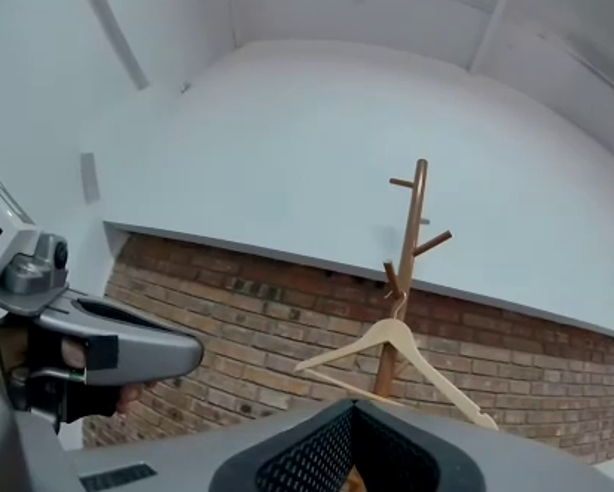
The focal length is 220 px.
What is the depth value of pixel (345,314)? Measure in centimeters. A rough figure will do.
Pixel (345,314) sits about 72 cm away.
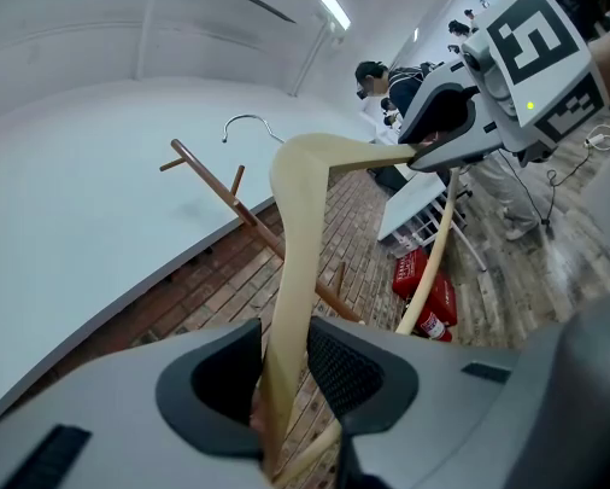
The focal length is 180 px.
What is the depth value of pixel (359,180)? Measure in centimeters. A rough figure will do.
Pixel (359,180) sits about 184 cm away.
